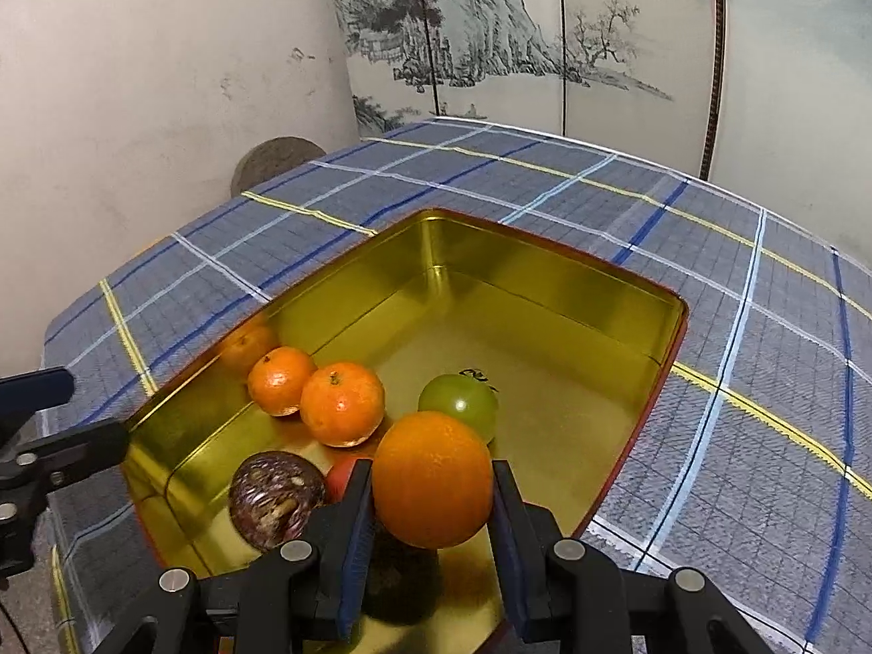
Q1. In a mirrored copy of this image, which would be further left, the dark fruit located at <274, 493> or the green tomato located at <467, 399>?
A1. the green tomato

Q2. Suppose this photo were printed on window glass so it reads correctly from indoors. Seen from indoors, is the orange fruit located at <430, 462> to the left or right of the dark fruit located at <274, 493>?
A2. right

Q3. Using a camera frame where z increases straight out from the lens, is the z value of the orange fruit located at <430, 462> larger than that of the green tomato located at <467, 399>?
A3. no

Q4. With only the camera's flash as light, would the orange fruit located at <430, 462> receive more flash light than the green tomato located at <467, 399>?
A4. yes

